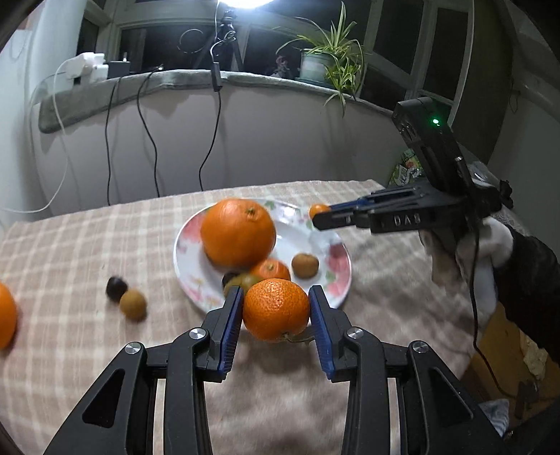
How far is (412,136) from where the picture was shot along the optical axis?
0.151 meters

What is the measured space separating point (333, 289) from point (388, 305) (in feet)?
0.272

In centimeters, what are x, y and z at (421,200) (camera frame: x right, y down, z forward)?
(10.9, -2.2, 14.5)

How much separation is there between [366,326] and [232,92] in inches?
18.98

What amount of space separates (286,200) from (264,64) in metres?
1.044

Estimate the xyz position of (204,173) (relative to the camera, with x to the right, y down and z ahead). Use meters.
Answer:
(-0.182, -0.131, 0.503)

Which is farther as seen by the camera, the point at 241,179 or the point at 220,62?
the point at 220,62

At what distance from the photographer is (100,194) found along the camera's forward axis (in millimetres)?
391

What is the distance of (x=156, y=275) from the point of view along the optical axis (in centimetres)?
19.7

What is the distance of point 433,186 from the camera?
0.164 m

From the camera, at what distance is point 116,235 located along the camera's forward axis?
222 millimetres

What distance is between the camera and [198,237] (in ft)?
0.715

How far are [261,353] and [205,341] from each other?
106mm

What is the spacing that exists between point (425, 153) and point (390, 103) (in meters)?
1.863

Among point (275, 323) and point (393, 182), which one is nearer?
point (275, 323)

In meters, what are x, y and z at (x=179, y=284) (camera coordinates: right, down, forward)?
(-0.099, 0.056, 0.196)

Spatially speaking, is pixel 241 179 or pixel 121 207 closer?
pixel 121 207

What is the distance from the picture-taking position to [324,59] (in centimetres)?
46.9

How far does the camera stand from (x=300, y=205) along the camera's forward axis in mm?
354

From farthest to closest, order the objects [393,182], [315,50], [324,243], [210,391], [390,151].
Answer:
1. [393,182]
2. [390,151]
3. [315,50]
4. [324,243]
5. [210,391]

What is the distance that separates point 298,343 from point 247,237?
0.336 feet

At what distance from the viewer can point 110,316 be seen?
0.146 metres

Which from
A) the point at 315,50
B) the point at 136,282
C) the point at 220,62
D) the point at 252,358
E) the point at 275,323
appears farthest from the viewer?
the point at 220,62
